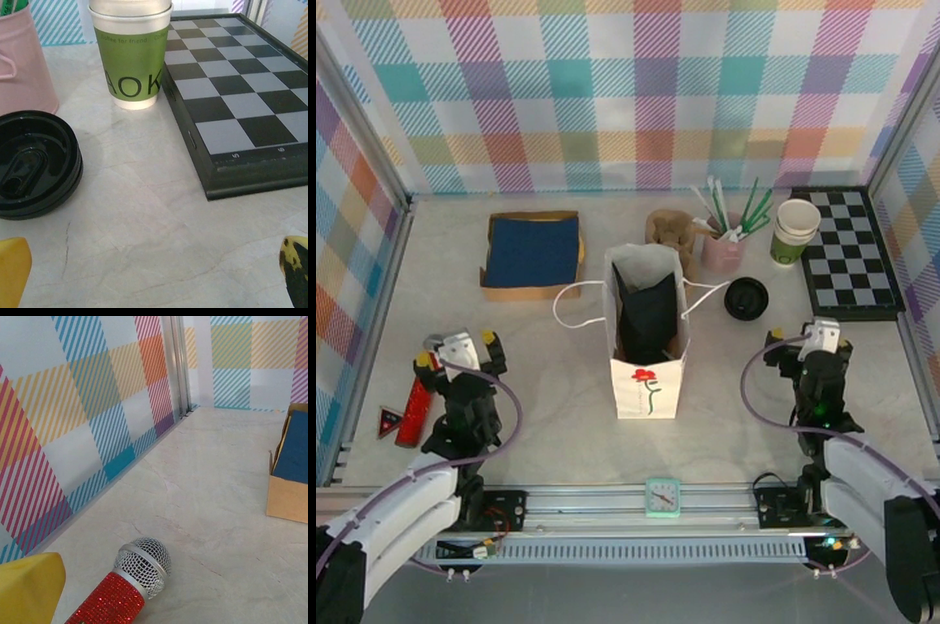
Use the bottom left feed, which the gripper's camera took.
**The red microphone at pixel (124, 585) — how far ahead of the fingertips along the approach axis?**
2.6 in

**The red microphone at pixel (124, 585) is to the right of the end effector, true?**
nope

